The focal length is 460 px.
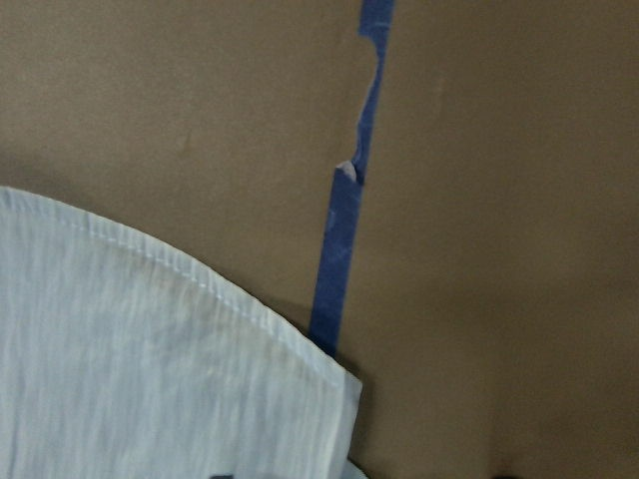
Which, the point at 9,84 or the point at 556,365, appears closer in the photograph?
the point at 556,365

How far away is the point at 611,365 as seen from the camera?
0.448 ft

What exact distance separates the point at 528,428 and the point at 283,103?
129 millimetres

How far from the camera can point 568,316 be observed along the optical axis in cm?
13.9

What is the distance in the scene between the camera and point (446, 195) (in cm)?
14.5

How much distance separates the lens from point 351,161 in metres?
0.15

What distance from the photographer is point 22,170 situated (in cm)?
17.3

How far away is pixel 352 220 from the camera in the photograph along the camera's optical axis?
15.0 cm

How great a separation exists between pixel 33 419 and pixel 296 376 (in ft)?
0.33

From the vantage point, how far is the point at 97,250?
164 mm

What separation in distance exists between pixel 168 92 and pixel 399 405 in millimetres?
132

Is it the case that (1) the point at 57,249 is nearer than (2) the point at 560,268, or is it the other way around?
(2) the point at 560,268

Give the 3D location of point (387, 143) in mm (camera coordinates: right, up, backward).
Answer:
(22, 30, -148)

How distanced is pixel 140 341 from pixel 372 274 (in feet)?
0.27

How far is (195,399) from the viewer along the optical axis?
0.15m

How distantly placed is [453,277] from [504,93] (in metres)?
0.06

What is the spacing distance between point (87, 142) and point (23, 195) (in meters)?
0.03

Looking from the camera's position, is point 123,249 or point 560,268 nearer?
point 560,268

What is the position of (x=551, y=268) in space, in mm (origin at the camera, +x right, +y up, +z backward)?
(70, -9, -139)

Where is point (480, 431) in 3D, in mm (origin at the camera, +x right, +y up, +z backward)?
(50, -60, -143)

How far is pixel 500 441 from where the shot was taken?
14.2 centimetres
